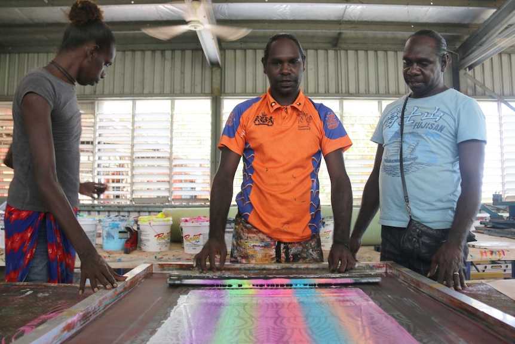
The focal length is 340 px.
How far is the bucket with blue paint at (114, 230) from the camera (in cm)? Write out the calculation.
Edges: (115, 216), (115, 251)
Physical size: about 28.9 cm
Size in pixels = 251 - 216 = 35 px
Depth = focal length * physical size / size in pixels = 340 * 28.9 / 35 = 280.7 cm
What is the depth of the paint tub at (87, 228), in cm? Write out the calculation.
Edges: (93, 217), (93, 245)
Physical size: about 22.2 cm
Size in pixels = 245 - 217 = 28 px
Depth = focal length * physical size / size in pixels = 340 * 22.2 / 28 = 269.6 cm
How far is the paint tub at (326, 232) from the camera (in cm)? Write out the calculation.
Edges: (327, 216), (325, 251)
Physical size: about 29.1 cm
Size in pixels = sqrt((327 - 325)^2 + (251 - 216)^2) = 35 px
Depth = focal length * physical size / size in pixels = 340 * 29.1 / 35 = 282.7 cm
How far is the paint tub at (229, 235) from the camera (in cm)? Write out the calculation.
Edges: (233, 218), (228, 253)
Physical size: about 29.2 cm
Size in pixels = sqrt((233 - 228)^2 + (253 - 218)^2) = 35 px
Depth = focal length * physical size / size in pixels = 340 * 29.2 / 35 = 283.7 cm
